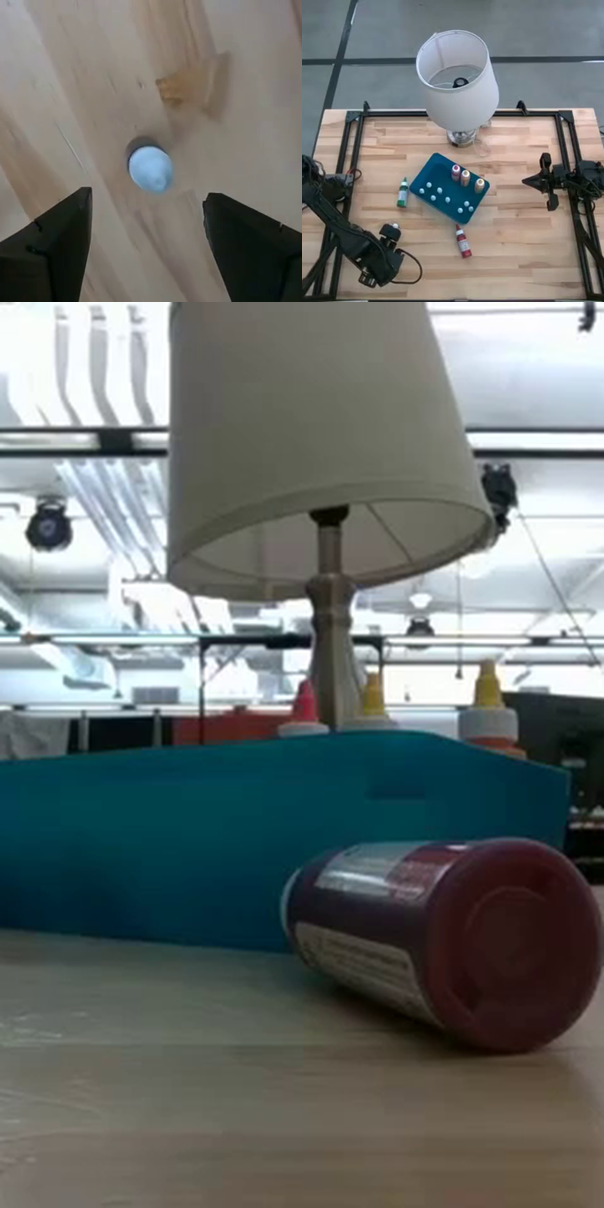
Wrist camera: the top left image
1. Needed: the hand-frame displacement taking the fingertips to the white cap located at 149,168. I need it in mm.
left by 1 mm, up by 12 mm, forward by 5 mm
